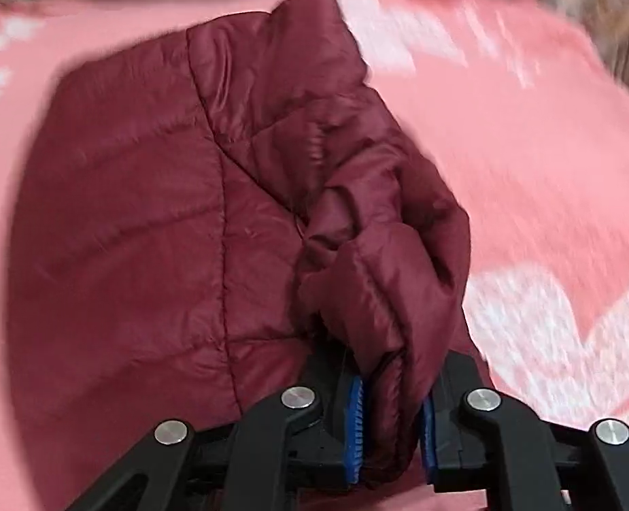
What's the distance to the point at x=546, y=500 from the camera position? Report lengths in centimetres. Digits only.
4.5
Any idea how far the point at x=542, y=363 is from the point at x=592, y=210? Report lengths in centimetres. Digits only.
21.3
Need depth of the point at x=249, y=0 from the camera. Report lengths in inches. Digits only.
23.1
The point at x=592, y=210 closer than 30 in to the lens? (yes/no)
yes
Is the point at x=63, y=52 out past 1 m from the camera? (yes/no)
no
